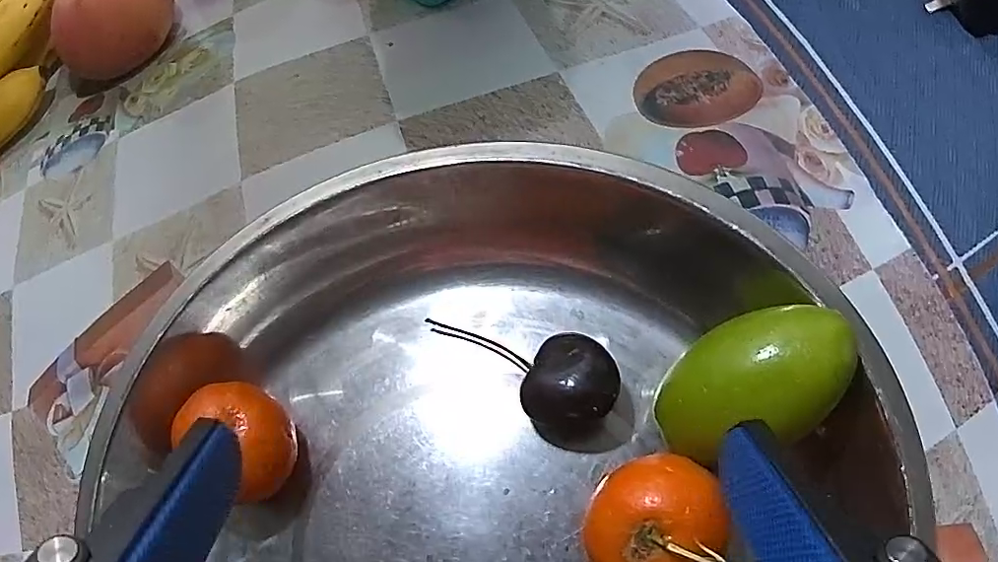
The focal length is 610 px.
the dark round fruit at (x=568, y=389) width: 25 millimeters
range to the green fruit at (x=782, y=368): 126 millimeters
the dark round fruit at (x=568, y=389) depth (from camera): 156 millimeters
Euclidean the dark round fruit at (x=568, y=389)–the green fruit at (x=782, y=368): 56 millimeters
